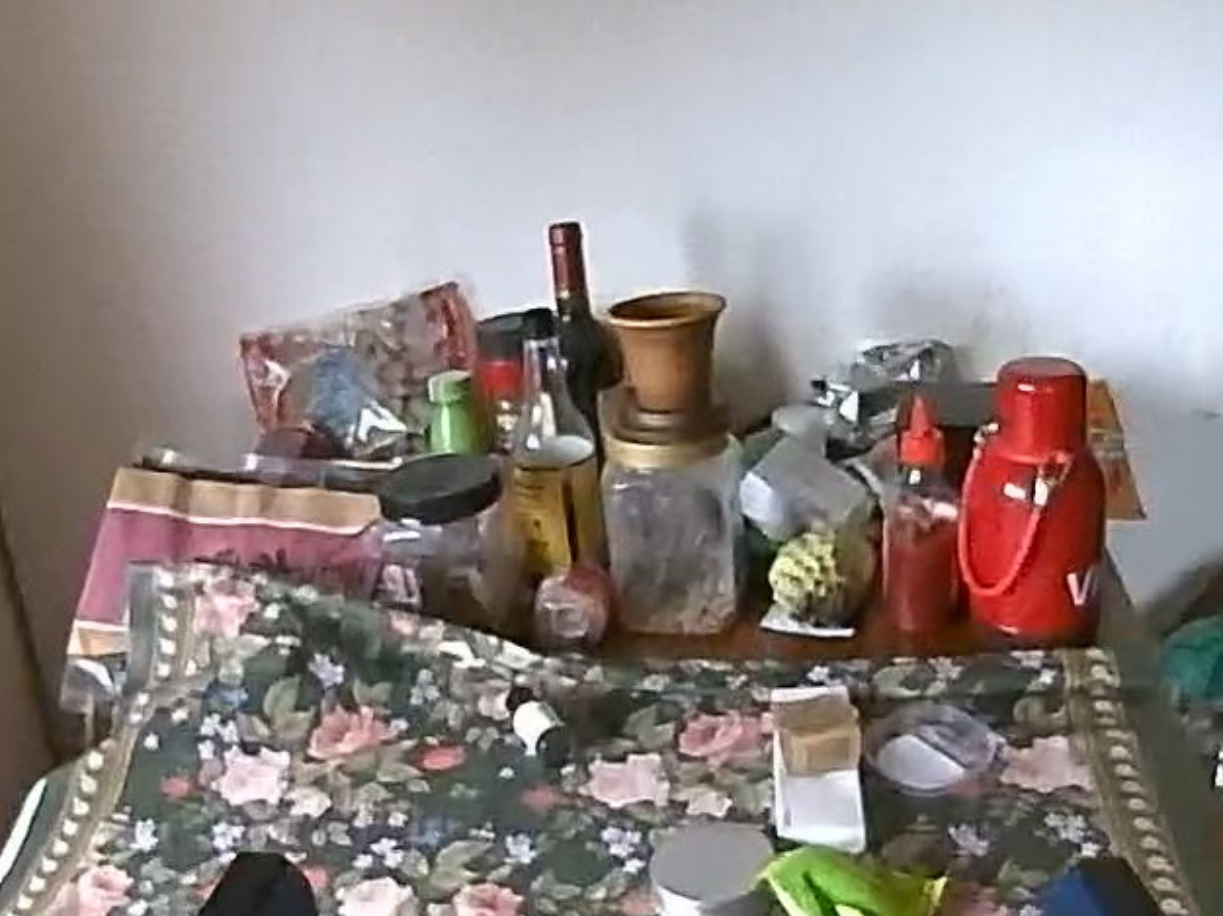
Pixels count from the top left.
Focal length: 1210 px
Q1. Does the right half of the photo contain less or more of the red flask than the left half?
A1. more

Q2. Were the photo printed and hung upside down on a wall, which of the small dark bottle at (569, 325) or the red flask would be seen nearer the floor?
A2. the small dark bottle

Q3. If objects are stored in an array ordered by image column, with index 0 at the left, which gets index 0: the red flask or the small dark bottle at (569, 325)?
A3. the small dark bottle

